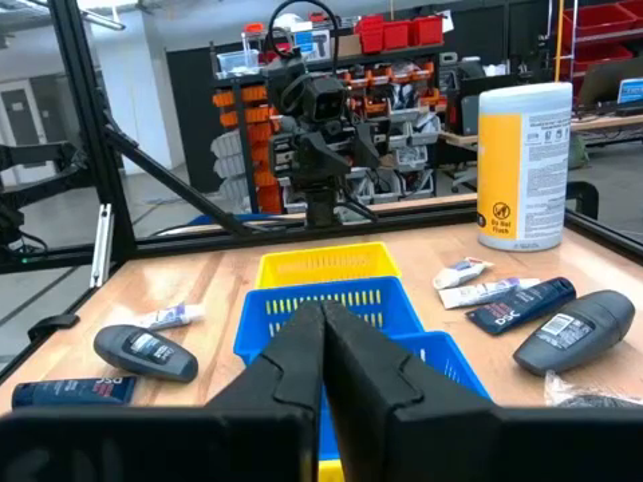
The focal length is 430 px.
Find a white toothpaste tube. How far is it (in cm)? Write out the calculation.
Location: (482, 293)
Endpoints: (442, 300), (534, 284)
Apparent size = sqrt((534 - 442)**2 + (300 - 284)**2) = 93 px
True size ~ 9.5 cm
Depth = focal length * true size / apparent size = 430 * 9.5 / 93 = 43.9 cm
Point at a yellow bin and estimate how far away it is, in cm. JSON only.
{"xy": [351, 261], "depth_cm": 54.0}
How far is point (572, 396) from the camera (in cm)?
31.8
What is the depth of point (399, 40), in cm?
218.2
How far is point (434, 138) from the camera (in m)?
2.19
